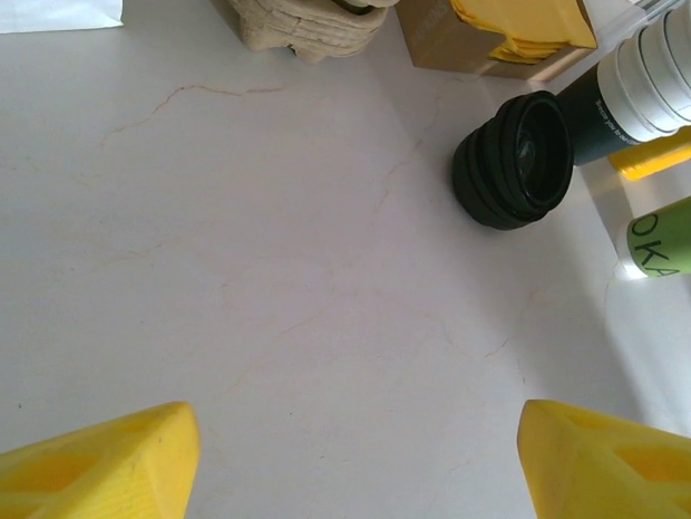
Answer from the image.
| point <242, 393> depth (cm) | 24.8 |
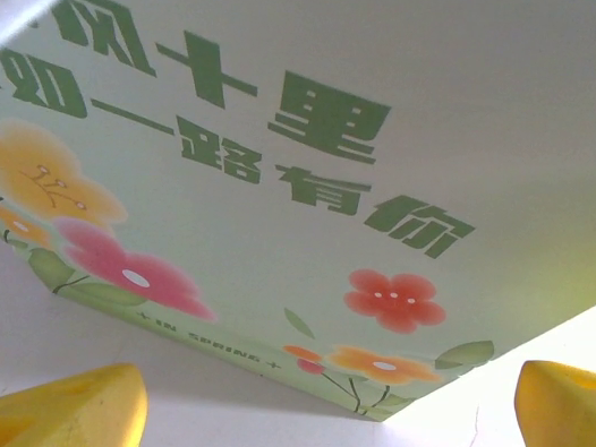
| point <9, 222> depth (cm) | 18.8 |
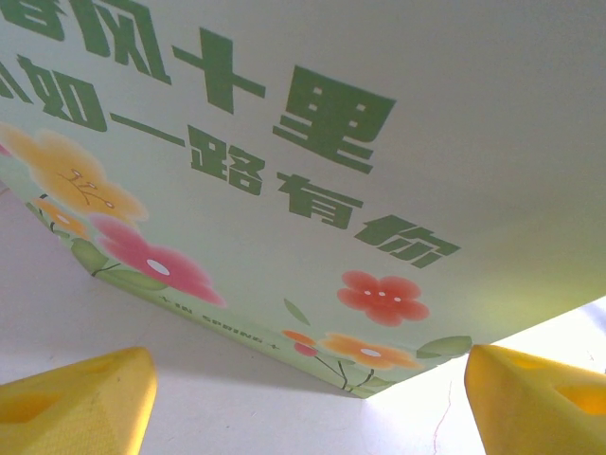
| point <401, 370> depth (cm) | 17.1 |
